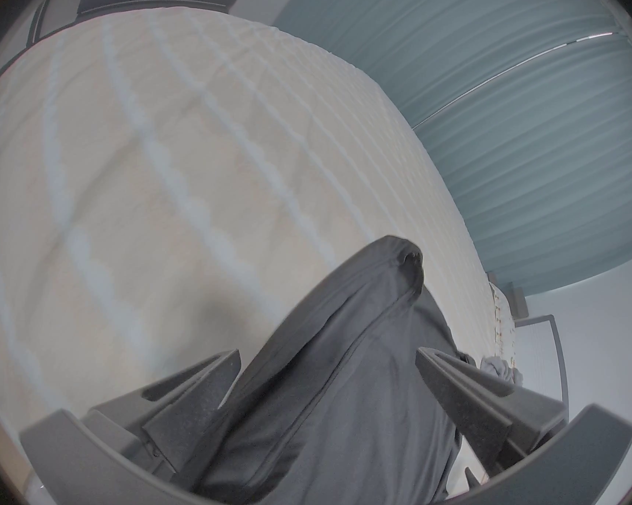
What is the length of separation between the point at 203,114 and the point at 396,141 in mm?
535

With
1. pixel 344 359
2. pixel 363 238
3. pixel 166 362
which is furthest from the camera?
pixel 363 238

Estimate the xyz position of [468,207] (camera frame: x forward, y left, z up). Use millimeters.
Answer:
(1152, -1120, 344)

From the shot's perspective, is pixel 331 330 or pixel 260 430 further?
pixel 331 330

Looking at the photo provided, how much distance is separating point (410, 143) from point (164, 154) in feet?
2.671

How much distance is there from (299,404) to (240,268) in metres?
0.106

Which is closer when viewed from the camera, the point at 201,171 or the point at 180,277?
the point at 180,277

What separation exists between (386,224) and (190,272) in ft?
0.824

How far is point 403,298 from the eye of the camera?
0.746 feet

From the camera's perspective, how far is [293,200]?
0.175 meters

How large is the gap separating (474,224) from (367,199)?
4.800 ft

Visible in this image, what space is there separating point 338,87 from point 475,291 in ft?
2.778

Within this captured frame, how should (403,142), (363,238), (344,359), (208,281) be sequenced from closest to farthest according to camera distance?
(208,281) → (344,359) → (363,238) → (403,142)

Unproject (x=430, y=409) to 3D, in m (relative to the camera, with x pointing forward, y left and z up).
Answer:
(0.203, -0.170, -0.236)

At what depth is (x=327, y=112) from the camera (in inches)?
11.36

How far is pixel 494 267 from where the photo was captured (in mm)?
1208

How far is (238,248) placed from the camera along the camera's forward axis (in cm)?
13.2

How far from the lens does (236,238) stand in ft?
0.437

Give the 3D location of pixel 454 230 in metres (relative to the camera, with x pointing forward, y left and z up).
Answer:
(0.630, -0.532, 0.091)

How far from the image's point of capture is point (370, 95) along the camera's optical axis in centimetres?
57.4

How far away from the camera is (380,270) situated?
0.212m

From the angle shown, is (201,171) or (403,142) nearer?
(201,171)

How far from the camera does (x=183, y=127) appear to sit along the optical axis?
126 millimetres
